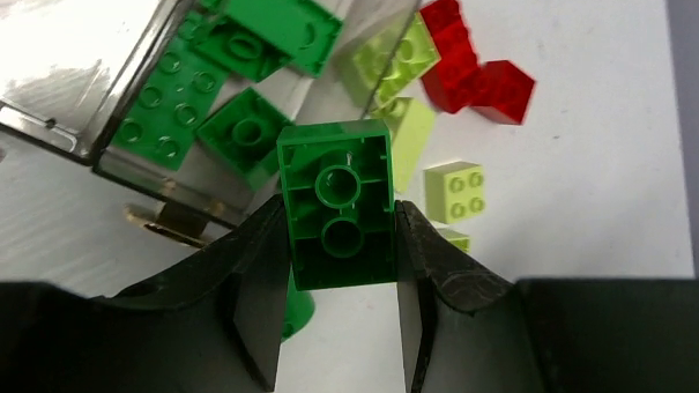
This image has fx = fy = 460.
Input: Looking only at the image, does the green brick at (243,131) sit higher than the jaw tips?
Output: Yes
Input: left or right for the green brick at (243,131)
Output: Left
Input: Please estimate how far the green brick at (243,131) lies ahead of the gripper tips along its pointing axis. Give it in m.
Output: 0.051 m
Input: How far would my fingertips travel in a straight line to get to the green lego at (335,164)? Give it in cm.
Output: 2.5 cm
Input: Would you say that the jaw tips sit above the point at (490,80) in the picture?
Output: No
